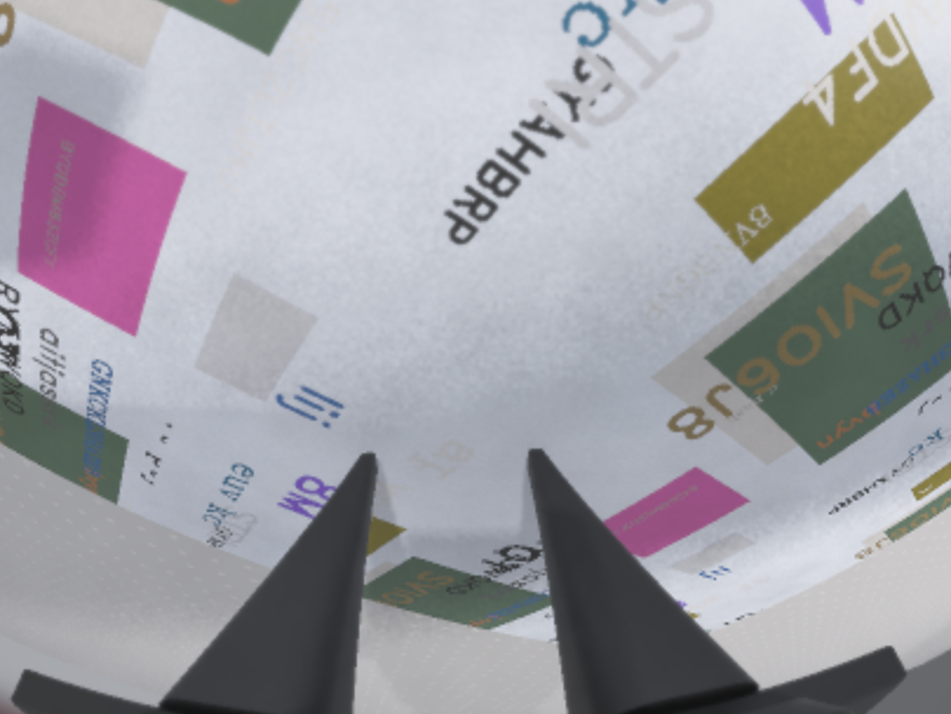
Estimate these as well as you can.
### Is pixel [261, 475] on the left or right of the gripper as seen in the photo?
My answer: left.

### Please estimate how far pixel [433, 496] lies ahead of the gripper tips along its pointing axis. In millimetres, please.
Approximately 7 millimetres.

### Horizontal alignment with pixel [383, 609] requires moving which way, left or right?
That's left.

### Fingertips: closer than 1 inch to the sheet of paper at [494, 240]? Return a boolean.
False

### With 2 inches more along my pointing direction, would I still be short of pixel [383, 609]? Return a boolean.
False

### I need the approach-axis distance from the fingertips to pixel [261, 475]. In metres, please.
0.007 metres forward.

